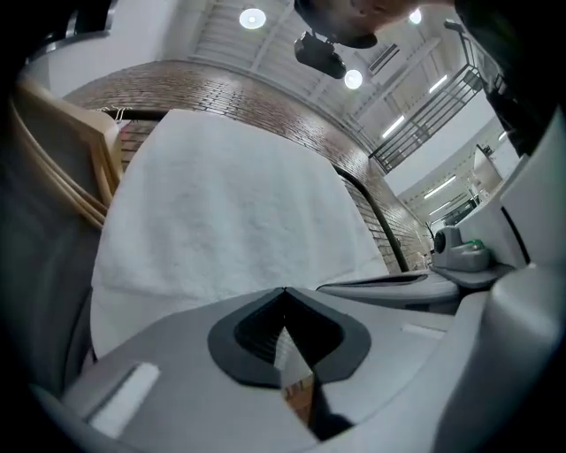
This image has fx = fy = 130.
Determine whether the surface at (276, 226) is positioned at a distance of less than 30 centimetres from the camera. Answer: Yep.
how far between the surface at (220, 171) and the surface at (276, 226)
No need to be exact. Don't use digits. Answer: Ten centimetres.
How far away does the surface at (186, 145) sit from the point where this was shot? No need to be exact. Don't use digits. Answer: Fourteen centimetres.
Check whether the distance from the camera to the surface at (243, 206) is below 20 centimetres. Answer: Yep.
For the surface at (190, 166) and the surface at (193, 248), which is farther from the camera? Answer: The surface at (190, 166).
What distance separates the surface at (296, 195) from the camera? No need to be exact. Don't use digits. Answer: Twenty-one centimetres.
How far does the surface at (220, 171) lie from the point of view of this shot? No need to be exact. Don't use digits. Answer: Fifteen centimetres.
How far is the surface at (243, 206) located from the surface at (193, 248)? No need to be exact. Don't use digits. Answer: Seven centimetres.
